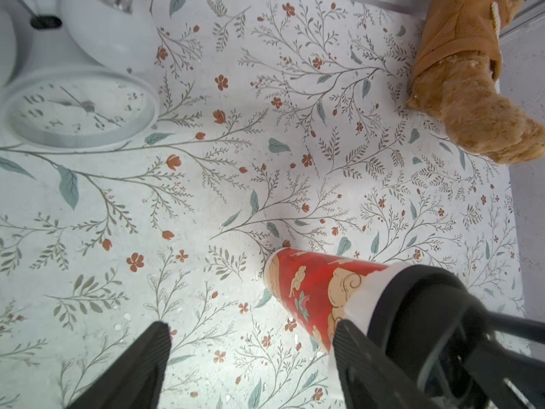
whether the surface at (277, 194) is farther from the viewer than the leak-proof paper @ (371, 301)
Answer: Yes
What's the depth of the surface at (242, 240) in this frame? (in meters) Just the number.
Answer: 0.268
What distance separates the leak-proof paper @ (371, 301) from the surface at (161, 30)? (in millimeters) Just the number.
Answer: 310
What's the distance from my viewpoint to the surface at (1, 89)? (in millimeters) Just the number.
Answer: 114
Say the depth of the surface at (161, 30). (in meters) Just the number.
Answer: 0.242
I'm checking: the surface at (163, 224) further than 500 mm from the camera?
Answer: No
